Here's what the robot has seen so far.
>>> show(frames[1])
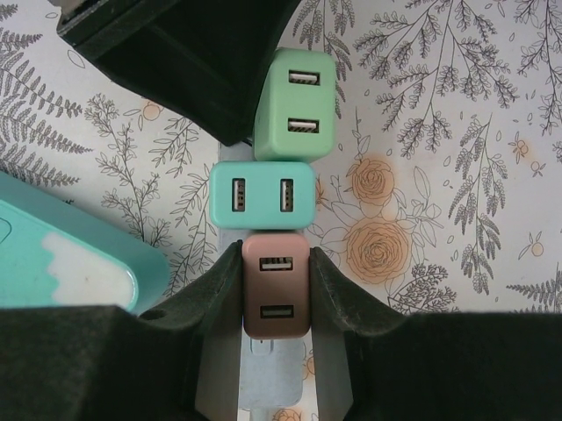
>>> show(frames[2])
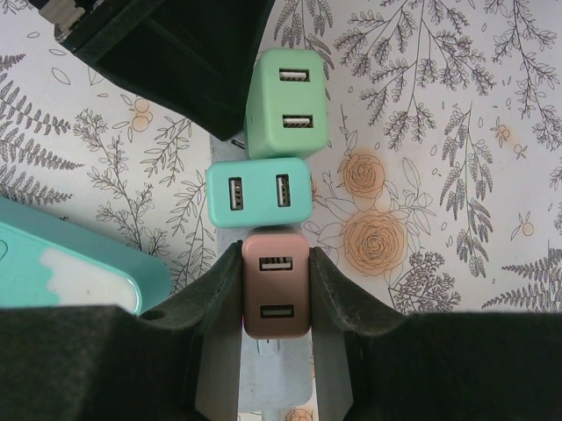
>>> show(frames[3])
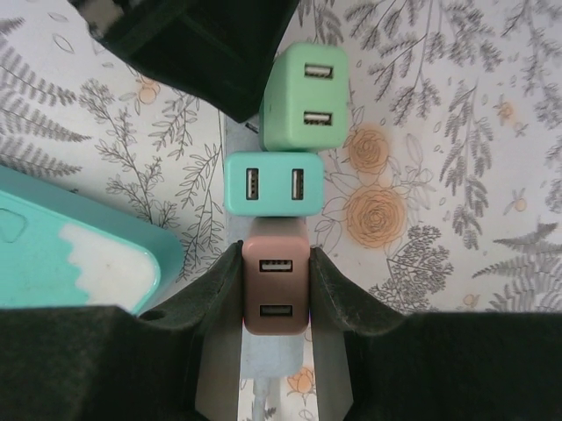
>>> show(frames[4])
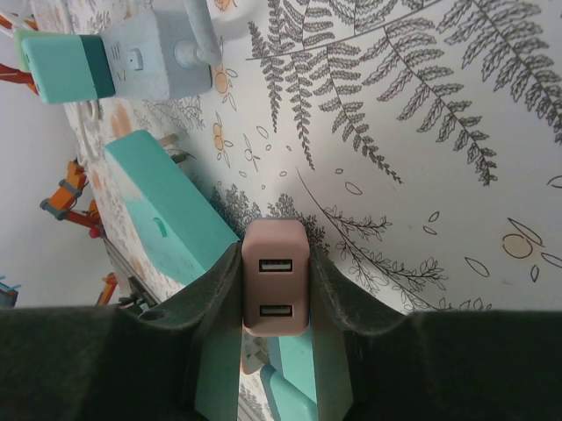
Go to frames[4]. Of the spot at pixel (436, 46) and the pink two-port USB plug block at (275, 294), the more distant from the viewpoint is the pink two-port USB plug block at (275, 294).
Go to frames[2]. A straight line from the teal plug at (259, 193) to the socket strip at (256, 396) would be 13 cm long.
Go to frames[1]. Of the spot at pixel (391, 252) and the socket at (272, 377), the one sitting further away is the spot at pixel (391, 252).
